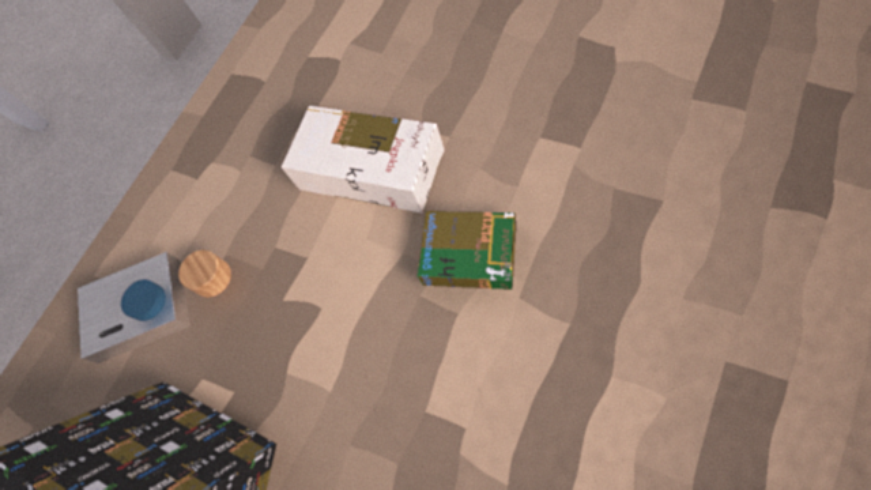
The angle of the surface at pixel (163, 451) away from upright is 31°.
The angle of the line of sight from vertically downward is 26°.
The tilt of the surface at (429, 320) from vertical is 90°.
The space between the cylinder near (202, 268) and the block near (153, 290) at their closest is 0.9 centimetres.
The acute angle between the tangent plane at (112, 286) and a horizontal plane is 0°.
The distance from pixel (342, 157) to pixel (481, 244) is 14.2 centimetres.
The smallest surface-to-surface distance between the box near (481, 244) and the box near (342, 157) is 1.2 centimetres.
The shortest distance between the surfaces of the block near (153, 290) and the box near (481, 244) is 20.7 centimetres.
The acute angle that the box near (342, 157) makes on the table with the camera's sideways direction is 17°.
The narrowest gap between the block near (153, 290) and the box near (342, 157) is 12.7 centimetres.
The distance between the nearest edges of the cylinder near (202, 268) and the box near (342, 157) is 9.3 centimetres.
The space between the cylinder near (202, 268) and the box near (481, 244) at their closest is 17.5 centimetres.
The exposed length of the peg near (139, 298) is 1.1 centimetres.
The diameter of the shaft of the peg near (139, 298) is 3.4 centimetres.
